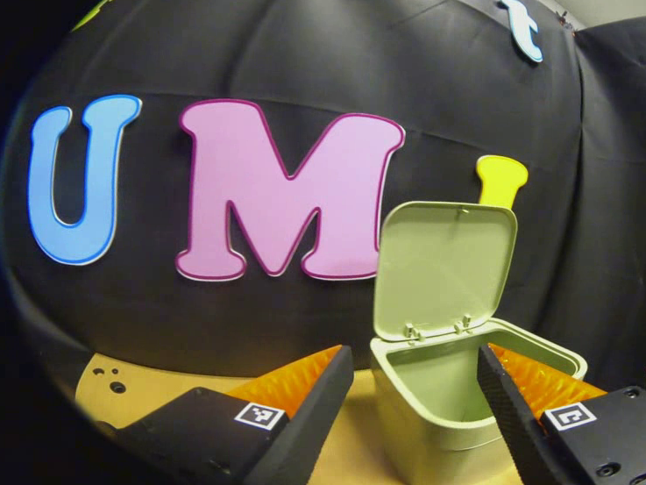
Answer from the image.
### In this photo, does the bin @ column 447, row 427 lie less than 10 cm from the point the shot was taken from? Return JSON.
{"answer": false}

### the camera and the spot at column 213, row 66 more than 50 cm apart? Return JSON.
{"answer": false}

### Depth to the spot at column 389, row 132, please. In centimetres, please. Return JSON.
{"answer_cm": 43.5}

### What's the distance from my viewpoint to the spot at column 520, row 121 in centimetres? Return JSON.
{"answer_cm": 50.4}

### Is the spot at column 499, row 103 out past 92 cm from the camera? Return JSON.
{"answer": false}

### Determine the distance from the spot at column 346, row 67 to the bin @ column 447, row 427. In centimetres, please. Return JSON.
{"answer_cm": 54.7}

